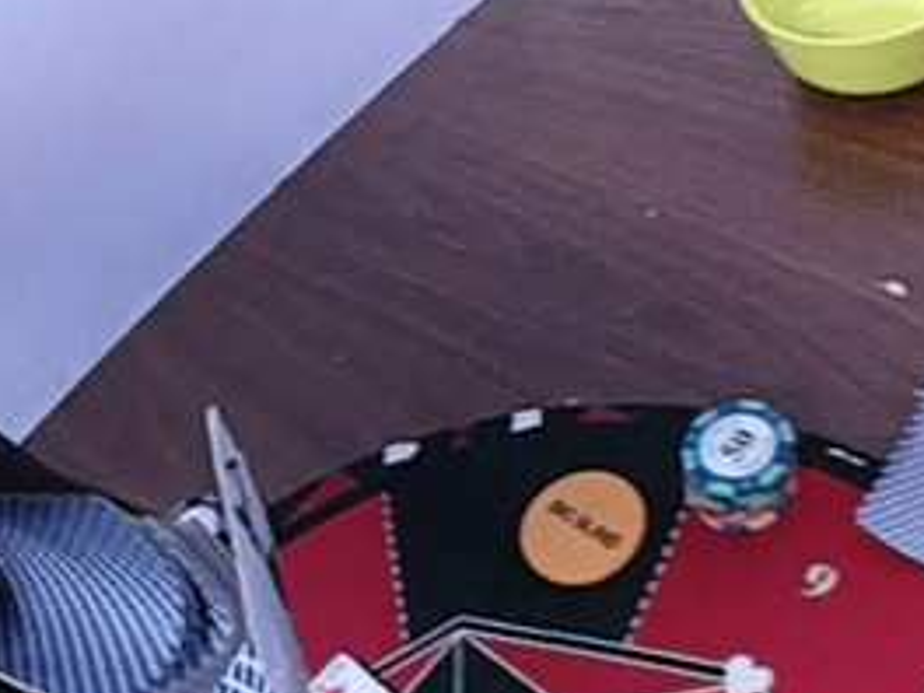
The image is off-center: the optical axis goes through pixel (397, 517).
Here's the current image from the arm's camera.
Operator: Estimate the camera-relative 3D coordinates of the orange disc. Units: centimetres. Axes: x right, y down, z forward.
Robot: (6.8, 0.4, 44.6)
